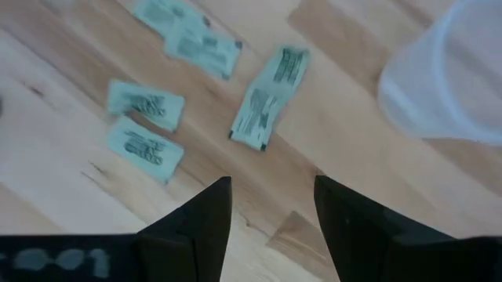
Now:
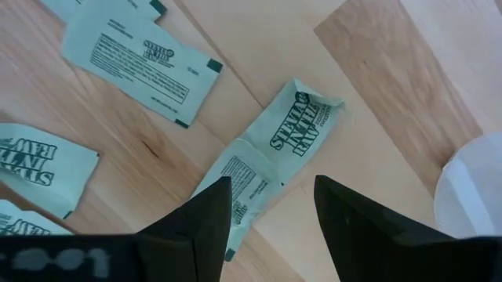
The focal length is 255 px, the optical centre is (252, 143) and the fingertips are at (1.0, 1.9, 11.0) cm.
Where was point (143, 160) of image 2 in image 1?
[208, 99]
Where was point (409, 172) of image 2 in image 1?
[357, 86]
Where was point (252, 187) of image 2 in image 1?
[269, 101]
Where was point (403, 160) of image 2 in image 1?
[351, 80]
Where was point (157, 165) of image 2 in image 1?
[216, 101]
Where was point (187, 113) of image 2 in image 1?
[227, 71]
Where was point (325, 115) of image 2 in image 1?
[300, 59]
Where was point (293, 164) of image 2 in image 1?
[289, 89]
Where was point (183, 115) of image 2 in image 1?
[226, 72]
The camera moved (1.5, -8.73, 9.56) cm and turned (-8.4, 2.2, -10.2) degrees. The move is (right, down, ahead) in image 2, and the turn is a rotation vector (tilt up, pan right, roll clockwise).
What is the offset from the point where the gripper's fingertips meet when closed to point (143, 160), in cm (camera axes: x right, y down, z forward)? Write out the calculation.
Match in image 1: (208, 99)
Lens distortion: small
Corrected for the turn = (208, 99) rotated by (8.4, -2.2, 10.2) degrees = (208, 50)
Disparity in y = 50 - 160 = -110 px
Pixels from centre = 50 - 143 = -93 px
Depth = (focal length · move down - pixels from centre · move ahead) / disparity = (255 · (-8.73) - (-93) · 9.56) / (-110) = (-2226.15 - (-889.08)) / (-110) = -1337.07 / (-110) = 12.2 cm
Right of the camera = (x - centre x) · depth / focal length = (143 - 252) · 12.2 / 255 = -5.2 cm
Down from the camera = (y - centre y) · depth / focal length = (160 - 143) · 12.2 / 255 = 0.8 cm
From the fingertips = (right, down, depth) - fingertips = (-5.2, 0.8, 12.2) - (1.0, 1.9, 11.0) = (-6.2, -1.1, 1.2) cm
Would the fingertips close on that exact spot? no
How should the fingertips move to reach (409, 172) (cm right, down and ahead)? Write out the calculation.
Match in image 1: (357, 86)
Lens distortion: small
Corrected for the turn = (357, 86) rotated by (8.4, -2.2, 10.2) degrees = (362, 66)
Disparity in y = 66 - 172 = -106 px
Pixels from centre = 66 - 143 = -77 px
Depth = (focal length · move down - pixels from centre · move ahead) / disparity = (255 · (-8.73) - (-77) · 9.56) / (-106) = (-2226.15 - (-736.12)) / (-106) = -1490.03 / (-106) = 14.1 cm
Right of the camera = (x - centre x) · depth / focal length = (409 - 252) · 14.1 / 255 = 8.7 cm
Down from the camera = (y - centre y) · depth / focal length = (172 - 143) · 14.1 / 255 = 1.6 cm
From the fingertips = (right, down, depth) - fingertips = (8.7, 1.6, 14.1) - (1.0, 1.9, 11.0) = (7.7, -0.3, 3.1) cm
Would the fingertips close on that exact spot? no
